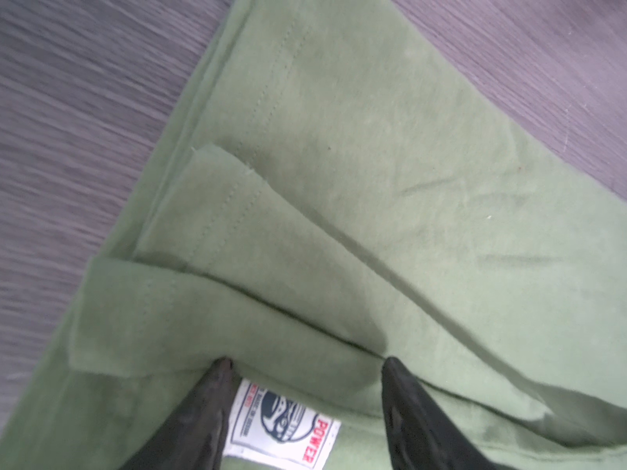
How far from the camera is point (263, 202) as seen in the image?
94mm

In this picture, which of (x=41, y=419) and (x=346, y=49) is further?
(x=346, y=49)

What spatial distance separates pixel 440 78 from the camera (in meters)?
0.126

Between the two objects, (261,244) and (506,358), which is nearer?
(261,244)

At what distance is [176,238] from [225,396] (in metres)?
0.052

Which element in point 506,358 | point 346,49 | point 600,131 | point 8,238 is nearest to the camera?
point 8,238

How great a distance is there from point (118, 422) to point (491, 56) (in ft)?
0.761

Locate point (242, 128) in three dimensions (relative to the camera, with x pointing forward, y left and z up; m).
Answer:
(0.094, 0.026, 0.037)

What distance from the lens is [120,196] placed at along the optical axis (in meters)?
0.083

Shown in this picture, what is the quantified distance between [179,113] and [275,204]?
45 millimetres

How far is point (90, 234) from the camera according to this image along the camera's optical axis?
8.0 centimetres

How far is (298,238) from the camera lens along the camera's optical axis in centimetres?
10.0

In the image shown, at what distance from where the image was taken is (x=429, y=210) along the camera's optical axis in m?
0.123

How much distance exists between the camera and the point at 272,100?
0.318ft

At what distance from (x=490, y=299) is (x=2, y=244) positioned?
191mm

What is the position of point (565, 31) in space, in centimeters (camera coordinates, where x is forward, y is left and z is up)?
(18.7, -17.1, 13.0)

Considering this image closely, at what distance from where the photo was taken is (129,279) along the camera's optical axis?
7.9 centimetres

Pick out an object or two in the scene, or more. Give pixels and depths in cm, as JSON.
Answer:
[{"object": "white label", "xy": [281, 431], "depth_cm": 9.9}]
